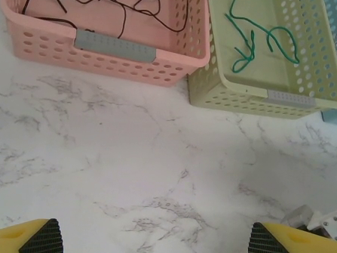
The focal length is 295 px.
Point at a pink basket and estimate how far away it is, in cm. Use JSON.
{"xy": [118, 44], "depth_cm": 28.1}
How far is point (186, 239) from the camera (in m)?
0.343
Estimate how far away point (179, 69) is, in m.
0.337
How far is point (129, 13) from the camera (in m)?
0.395
